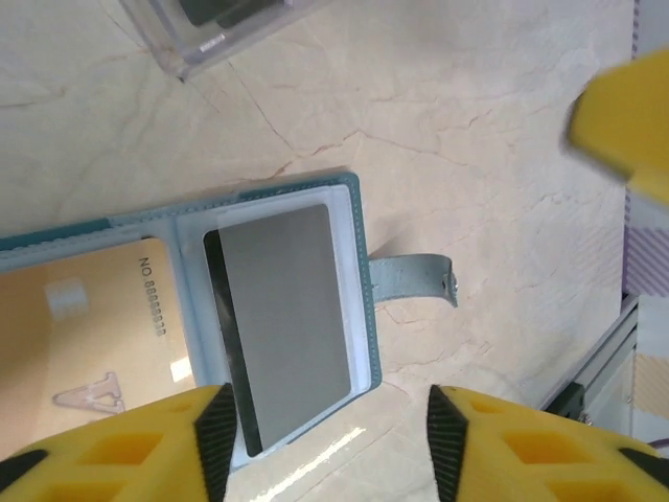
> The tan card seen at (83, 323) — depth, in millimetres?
It's roughly 111 millimetres from the lens.
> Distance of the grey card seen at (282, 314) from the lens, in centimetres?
Depth: 15.6 centimetres.
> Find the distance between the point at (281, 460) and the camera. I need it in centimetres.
It's 17.5 centimetres away.
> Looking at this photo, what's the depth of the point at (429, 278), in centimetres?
It's roughly 19.8 centimetres from the lens.
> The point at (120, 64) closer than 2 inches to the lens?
nope
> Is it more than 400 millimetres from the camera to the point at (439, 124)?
nope
